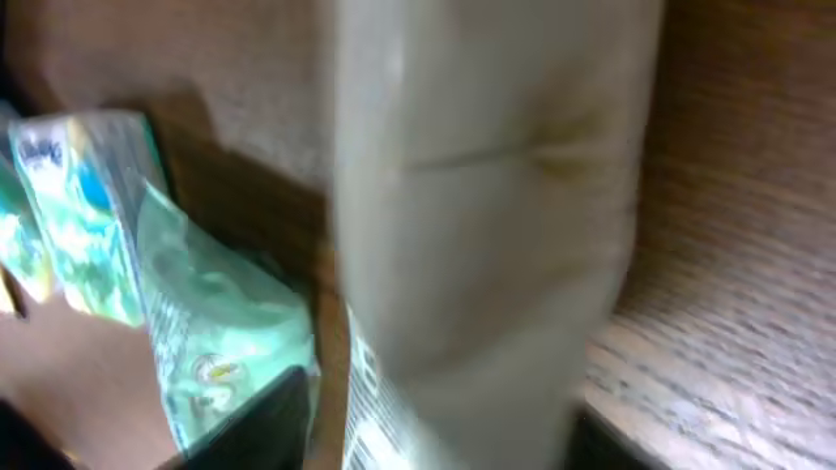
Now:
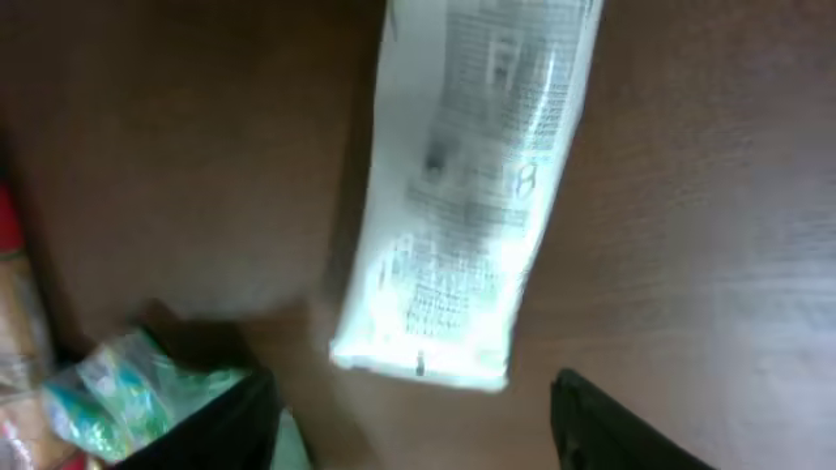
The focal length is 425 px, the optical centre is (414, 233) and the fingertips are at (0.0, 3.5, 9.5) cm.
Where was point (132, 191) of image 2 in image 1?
out of view
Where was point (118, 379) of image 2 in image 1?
[72, 177]
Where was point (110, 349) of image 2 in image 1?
[77, 122]
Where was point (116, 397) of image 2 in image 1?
[57, 201]
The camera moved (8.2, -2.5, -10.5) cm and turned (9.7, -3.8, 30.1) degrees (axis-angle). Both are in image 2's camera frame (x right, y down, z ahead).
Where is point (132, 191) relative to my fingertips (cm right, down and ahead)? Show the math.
Same point in image 1: out of view, so can't triangulate
Depth: about 22.8 cm
Right of the camera: about -15.3 cm
Down from the camera: about -2.3 cm
From the fingertips = (right, down, depth) - fingertips = (-15.3, -2.3, 22.8) - (0.0, 3.5, 9.5) = (-15.3, -5.8, 13.3) cm
Between the fingers? no
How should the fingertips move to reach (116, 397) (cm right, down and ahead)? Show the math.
Same point in image 1: (57, 201)
Lens distortion: small
With the camera's turn undone = (57, 201) rotated by (-9.7, 3.8, -30.1) degrees = (139, 444)
Parallax in y = 444 - 397 = 47 px
Pixels from centre = 444 - 233 = 211 px
Depth = (focal length * move down - pixels from centre * move ahead) / parallax = (425 * (-2.5) - 211 * (-10.5)) / 47 = (-1062.5 - (-2215.5)) / 47 = 1153 / 47 = 24.5 cm
Right of the camera: about -17.4 cm
Down from the camera: about 9.6 cm
From the fingertips = (right, down, depth) - fingertips = (-17.4, 9.6, 24.5) - (0.0, 3.5, 9.5) = (-17.4, 6.1, 15.0) cm
Between the fingers? no
